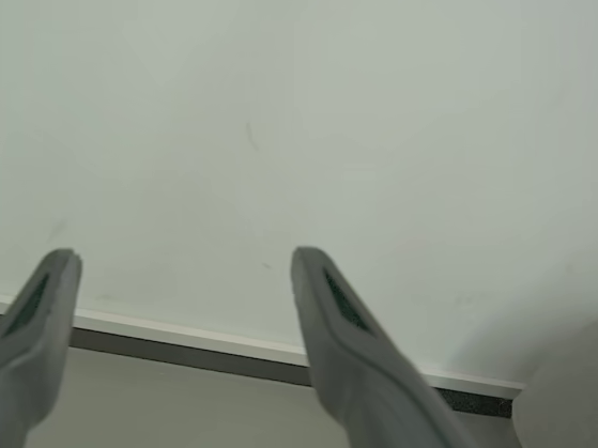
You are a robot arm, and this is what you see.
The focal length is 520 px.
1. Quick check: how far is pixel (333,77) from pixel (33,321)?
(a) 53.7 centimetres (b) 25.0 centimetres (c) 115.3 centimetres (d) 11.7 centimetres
(a)
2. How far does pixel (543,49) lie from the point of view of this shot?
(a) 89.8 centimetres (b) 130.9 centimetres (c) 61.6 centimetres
(c)
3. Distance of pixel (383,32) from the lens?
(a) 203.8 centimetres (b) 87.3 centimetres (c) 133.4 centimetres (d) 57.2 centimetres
(d)
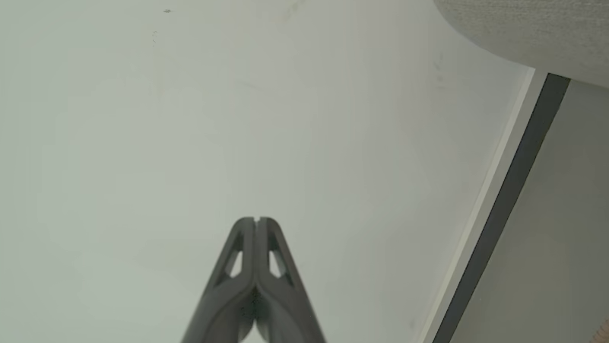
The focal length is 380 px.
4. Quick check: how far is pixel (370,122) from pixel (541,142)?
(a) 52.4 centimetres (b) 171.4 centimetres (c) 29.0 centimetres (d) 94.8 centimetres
(c)
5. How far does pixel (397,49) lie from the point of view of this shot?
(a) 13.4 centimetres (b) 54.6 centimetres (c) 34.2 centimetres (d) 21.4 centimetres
(b)
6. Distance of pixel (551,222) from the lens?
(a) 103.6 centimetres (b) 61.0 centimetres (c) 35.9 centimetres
(b)
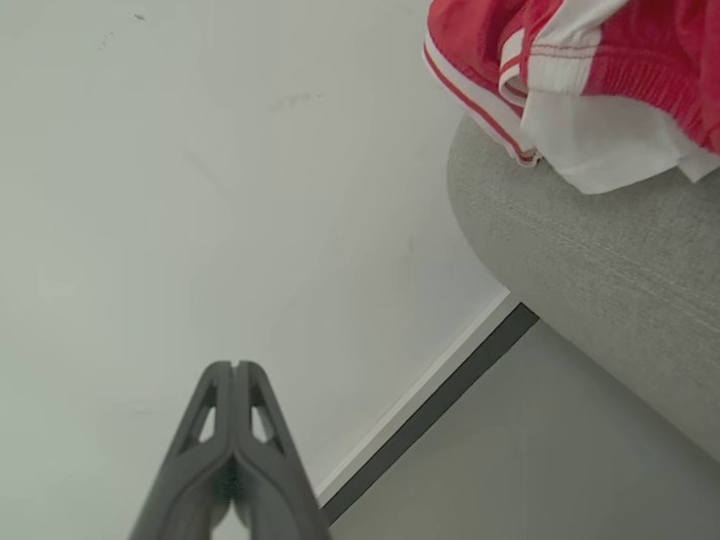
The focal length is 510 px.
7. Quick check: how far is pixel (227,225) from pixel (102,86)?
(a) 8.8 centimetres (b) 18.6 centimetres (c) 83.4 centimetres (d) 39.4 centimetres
(b)
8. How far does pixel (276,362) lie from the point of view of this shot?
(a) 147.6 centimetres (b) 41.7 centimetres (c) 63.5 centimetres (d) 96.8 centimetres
(c)
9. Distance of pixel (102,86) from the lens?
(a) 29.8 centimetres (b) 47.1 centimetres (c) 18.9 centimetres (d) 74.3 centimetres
(b)
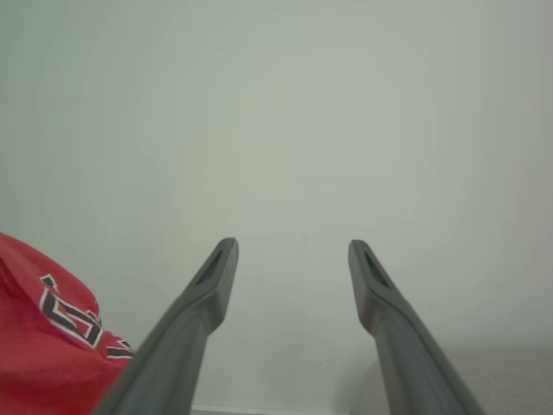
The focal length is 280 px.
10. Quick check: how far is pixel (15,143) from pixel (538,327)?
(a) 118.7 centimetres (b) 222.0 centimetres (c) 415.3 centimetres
(a)
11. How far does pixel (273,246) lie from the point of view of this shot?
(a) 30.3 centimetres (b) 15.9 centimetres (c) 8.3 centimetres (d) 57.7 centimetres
(d)
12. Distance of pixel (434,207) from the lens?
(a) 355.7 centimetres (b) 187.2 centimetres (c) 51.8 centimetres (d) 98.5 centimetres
(c)
